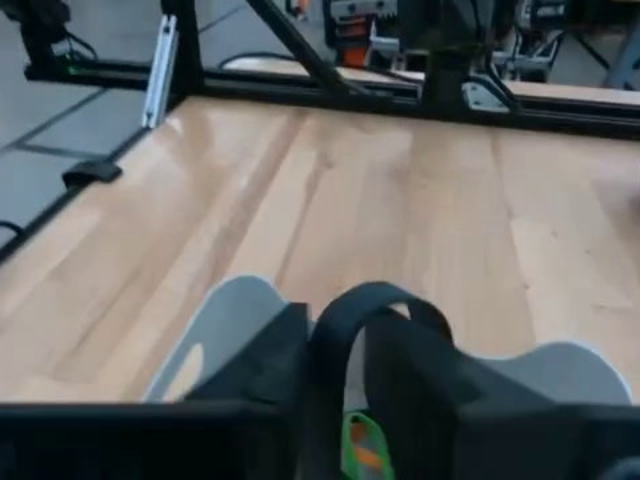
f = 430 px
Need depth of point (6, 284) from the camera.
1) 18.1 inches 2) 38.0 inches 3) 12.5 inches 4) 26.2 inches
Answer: 3
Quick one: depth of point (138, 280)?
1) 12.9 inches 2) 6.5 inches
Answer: 1
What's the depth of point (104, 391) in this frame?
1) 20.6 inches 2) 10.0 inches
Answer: 2
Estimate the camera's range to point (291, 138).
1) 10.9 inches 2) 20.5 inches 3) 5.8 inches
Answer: 2
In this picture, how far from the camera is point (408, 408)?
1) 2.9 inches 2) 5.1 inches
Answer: 1
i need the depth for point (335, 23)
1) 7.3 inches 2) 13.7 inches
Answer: 2
